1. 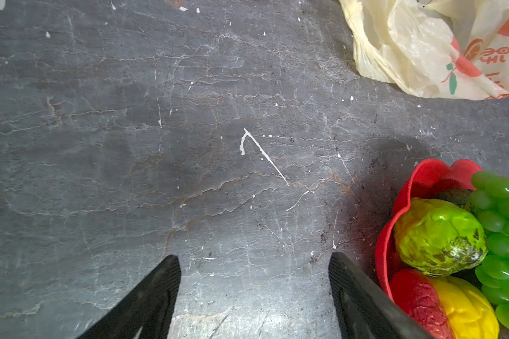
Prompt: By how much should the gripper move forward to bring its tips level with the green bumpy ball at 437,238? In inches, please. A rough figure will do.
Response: 3 in

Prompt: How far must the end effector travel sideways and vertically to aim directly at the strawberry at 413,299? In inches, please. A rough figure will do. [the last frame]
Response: right 6 in and down 4 in

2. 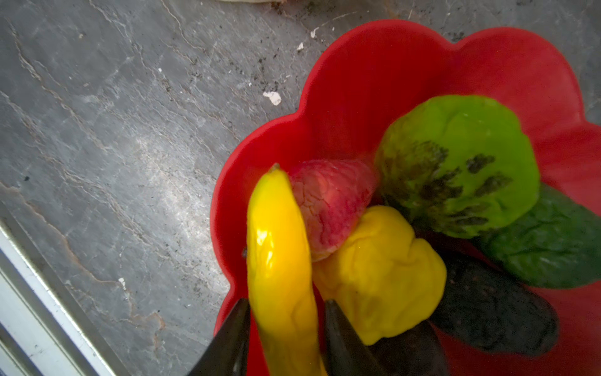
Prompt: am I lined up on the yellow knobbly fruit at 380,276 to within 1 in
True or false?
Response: false

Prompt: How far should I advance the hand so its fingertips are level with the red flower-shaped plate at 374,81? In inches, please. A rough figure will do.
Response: 3 in

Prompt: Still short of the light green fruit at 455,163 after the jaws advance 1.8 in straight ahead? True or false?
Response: false

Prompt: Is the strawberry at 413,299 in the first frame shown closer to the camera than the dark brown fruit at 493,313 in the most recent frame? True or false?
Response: false

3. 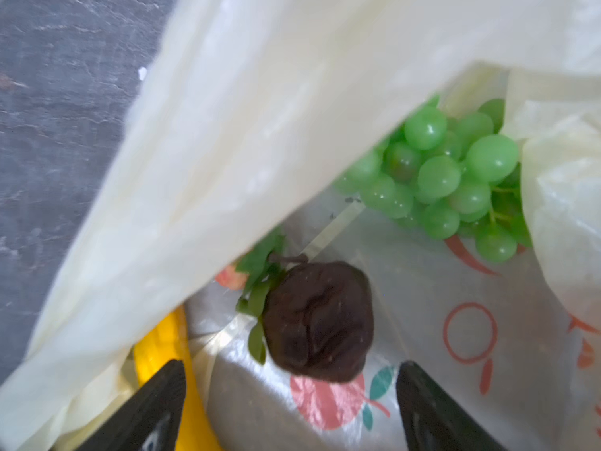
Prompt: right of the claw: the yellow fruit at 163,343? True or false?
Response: false

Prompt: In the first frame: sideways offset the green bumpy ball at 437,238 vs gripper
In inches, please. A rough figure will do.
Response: right 7 in

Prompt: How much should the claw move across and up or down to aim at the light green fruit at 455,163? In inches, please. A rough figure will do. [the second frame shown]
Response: right 3 in and up 2 in

